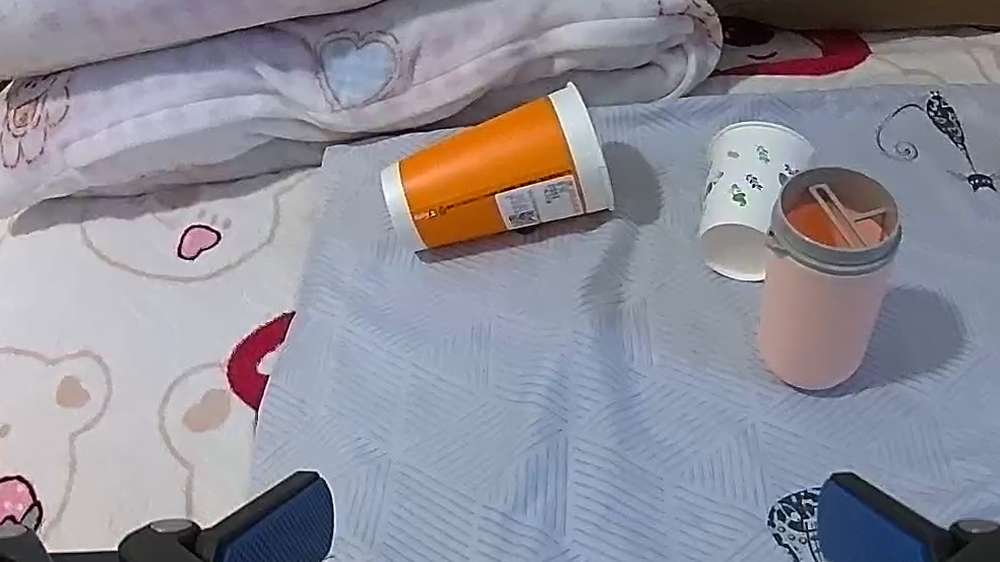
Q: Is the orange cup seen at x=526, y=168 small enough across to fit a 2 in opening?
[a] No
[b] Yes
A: a
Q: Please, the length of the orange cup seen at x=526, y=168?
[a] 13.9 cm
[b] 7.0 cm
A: a
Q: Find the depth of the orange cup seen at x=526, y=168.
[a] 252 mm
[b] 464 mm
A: b
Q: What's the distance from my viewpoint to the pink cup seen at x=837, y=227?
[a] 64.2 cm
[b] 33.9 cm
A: b
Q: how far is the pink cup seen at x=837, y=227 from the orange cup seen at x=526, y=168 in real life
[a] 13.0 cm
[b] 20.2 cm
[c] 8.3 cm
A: b
